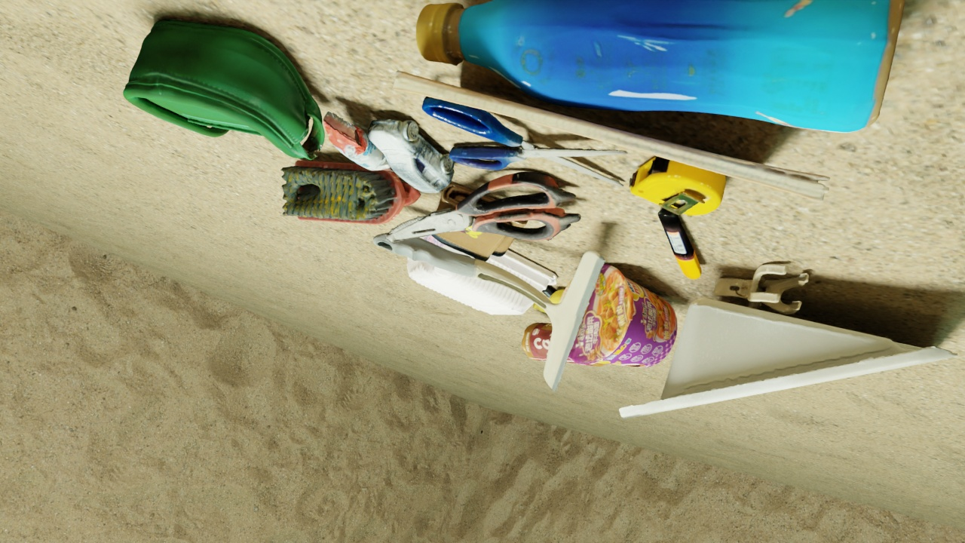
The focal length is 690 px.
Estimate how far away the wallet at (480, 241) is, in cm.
71.1
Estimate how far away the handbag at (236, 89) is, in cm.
54.6
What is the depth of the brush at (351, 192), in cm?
70.3
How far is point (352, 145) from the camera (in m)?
0.587
